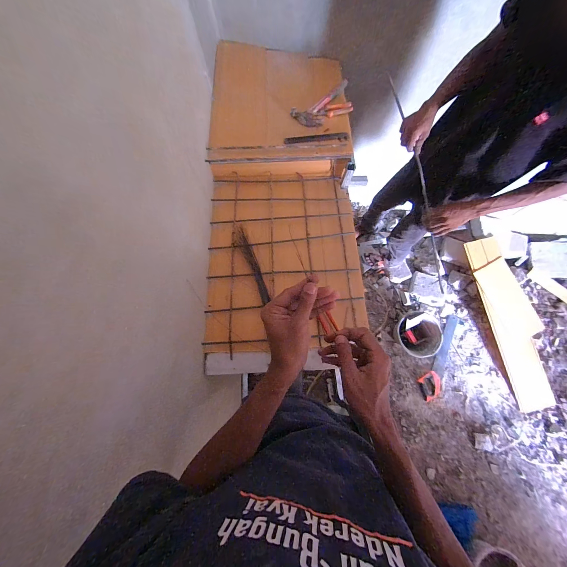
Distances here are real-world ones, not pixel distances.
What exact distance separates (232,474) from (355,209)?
1878 mm

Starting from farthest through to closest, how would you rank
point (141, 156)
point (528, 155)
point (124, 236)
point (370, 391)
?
point (528, 155)
point (141, 156)
point (124, 236)
point (370, 391)

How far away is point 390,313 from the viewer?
157.1 cm

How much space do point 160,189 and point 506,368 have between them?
2.04 meters

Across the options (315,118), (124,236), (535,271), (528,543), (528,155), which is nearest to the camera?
(124,236)

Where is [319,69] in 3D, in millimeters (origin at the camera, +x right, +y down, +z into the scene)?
(153, -918, 1035)

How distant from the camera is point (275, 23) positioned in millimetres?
1062

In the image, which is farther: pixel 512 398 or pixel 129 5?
pixel 512 398

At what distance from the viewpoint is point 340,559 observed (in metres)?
0.21

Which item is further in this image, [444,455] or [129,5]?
[444,455]

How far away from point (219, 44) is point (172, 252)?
124.0cm

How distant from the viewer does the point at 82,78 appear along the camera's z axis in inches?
12.93

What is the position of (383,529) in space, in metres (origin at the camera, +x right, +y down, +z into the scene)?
(0.116, 0.285, 0.279)

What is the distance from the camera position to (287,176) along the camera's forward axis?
978mm

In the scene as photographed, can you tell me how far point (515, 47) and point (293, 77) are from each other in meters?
0.75

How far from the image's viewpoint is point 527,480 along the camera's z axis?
1.36m

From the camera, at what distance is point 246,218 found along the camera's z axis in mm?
892

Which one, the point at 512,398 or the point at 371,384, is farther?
the point at 512,398

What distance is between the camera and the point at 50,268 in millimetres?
278

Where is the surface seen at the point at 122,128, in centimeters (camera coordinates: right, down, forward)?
(-27.4, -26.5, 41.1)

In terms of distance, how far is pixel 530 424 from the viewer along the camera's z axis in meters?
1.45

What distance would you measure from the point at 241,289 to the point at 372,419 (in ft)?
1.91

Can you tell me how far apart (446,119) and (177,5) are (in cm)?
90.3
